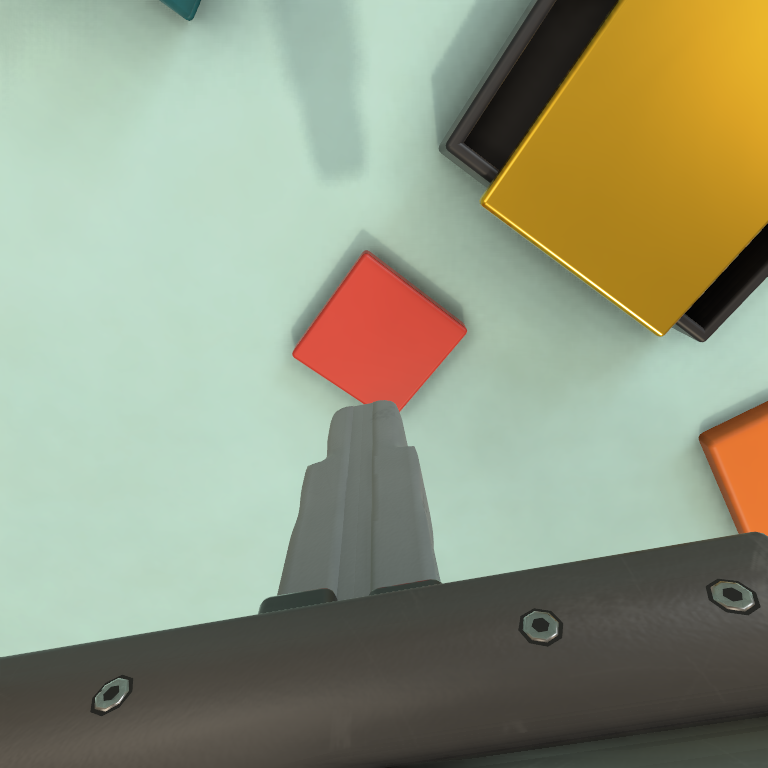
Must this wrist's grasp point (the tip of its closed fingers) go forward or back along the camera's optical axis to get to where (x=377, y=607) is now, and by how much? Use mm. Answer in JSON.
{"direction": "back", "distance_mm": 90}

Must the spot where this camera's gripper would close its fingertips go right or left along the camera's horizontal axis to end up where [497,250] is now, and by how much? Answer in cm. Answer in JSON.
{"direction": "right", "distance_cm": 5.1}

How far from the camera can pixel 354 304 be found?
0.203m

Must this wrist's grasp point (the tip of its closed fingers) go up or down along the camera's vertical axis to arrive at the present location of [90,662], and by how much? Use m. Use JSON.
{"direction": "down", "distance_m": 0.021}

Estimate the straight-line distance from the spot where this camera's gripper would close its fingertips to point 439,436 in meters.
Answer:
0.094

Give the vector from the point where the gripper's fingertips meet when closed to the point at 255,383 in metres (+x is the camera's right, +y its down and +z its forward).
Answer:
(-0.055, -0.015, 0.075)

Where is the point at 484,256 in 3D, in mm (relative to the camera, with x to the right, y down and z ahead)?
(42, -53, 206)

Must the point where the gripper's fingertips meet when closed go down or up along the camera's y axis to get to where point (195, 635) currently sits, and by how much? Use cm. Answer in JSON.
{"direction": "down", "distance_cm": 1.8}

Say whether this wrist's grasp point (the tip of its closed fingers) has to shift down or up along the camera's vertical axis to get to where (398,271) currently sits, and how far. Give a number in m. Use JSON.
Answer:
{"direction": "up", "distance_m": 0.062}

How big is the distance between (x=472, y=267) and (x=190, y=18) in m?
0.135

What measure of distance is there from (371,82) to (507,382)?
0.443 ft

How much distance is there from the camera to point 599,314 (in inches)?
8.52

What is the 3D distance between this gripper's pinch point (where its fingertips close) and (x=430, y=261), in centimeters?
8.9

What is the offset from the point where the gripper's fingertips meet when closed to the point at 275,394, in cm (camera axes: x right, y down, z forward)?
(-4.6, -1.0, 7.7)

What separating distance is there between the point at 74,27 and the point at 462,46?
137 mm

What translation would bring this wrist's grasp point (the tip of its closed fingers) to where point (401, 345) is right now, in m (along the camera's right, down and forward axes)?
(0.012, -0.031, 0.058)

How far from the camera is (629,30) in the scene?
0.492 ft

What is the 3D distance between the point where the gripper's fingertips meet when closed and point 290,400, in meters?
0.088

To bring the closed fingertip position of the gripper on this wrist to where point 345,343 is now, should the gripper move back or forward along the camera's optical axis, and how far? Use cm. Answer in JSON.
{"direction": "forward", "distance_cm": 5.7}

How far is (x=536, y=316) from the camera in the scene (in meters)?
0.216
